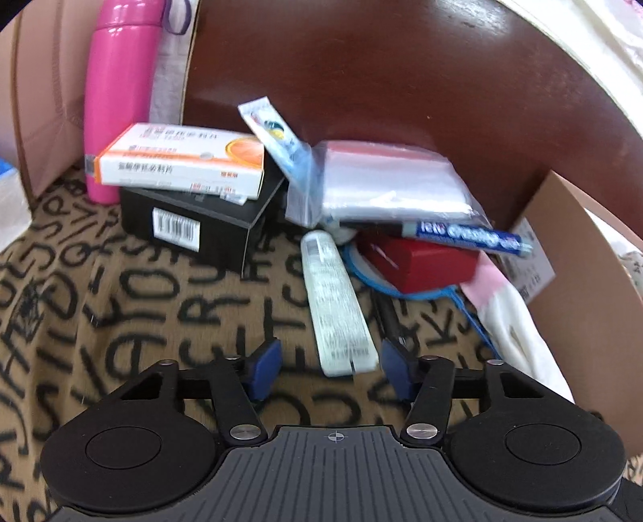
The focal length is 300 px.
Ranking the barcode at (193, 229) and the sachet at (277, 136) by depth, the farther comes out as the sachet.
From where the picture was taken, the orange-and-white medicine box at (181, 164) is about 156 millimetres away.
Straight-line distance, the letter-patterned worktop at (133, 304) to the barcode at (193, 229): 60 millimetres.
